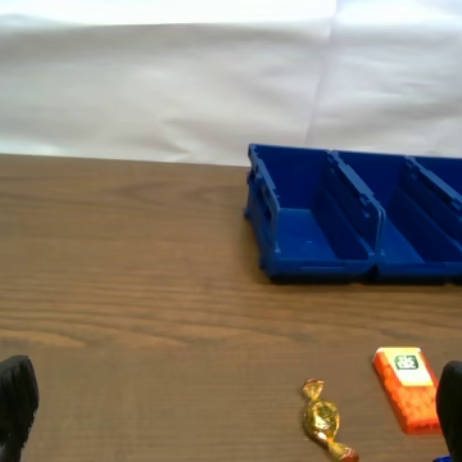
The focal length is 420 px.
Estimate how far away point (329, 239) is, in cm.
46.5
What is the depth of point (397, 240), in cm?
48.5
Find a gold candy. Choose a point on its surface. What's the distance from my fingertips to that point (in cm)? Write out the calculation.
Where the fingertips would meet: at (229, 386), depth ≈ 9.6 cm
Gold candy: at (321, 416), depth ≈ 27.1 cm
Forward = object depth - fingertip depth = 27.1 - 9.6 = 17.5 cm
Right of the fingertips ≈ 6.1 cm
Down from the fingertips ≈ 8.5 cm
Straight-line distance = √(forward² + right² + down²) = √(17.5² + 6.1² + 8.5²) = 20.4 cm
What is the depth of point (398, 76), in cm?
56.8
